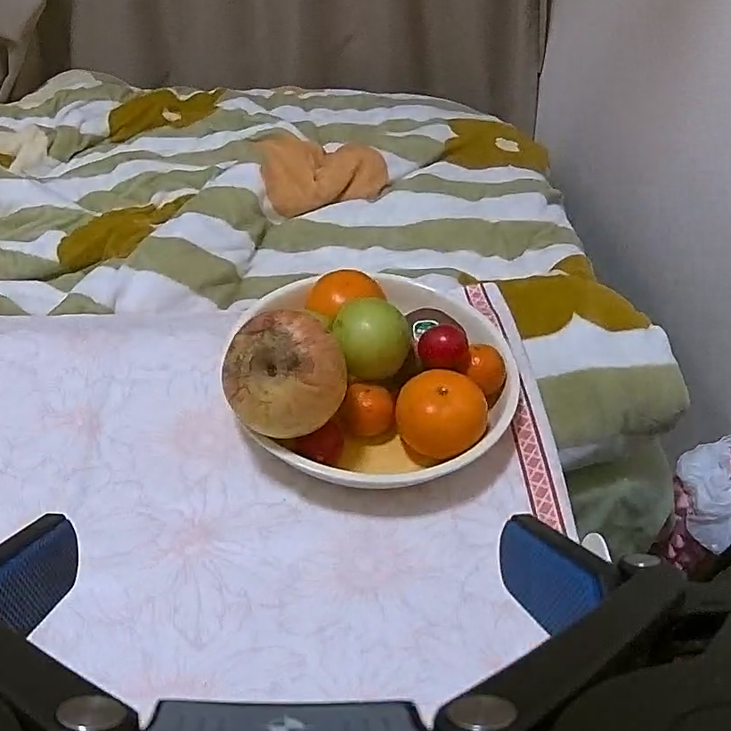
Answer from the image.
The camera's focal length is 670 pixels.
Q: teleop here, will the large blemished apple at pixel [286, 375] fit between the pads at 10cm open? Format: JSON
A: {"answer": true}
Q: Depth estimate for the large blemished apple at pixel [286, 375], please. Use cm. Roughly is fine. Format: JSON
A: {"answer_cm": 36}
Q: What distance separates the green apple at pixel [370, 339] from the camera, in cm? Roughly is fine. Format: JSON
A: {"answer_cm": 42}
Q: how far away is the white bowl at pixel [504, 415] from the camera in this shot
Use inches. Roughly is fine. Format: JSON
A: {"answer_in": 16}
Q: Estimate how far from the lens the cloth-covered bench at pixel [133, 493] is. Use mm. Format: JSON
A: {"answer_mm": 406}
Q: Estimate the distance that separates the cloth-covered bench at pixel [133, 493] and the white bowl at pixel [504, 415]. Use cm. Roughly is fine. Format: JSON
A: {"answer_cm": 24}
